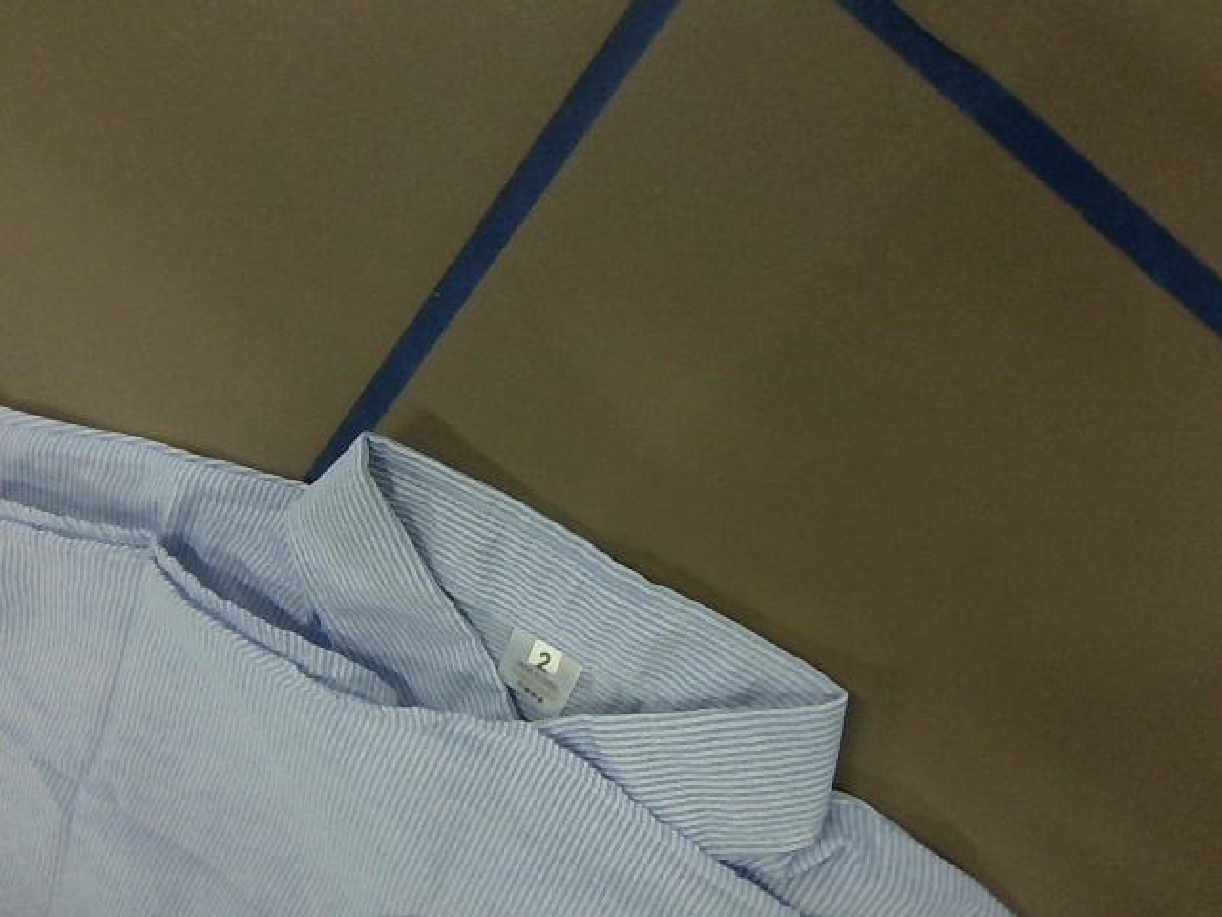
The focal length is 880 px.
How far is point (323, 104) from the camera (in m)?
0.260
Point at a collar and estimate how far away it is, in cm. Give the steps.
Position in the image: (422, 564)
Endpoints: (289, 516), (831, 787)
Apparent size = sqrt((831 - 289)^2 + (787 - 516)^2) = 606 px
Real size ≈ 18.7 cm
Depth = focal length * real size / apparent size = 880 * 18.7 / 606 = 27.2 cm
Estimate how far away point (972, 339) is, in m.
0.225
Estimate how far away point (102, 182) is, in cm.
28.8
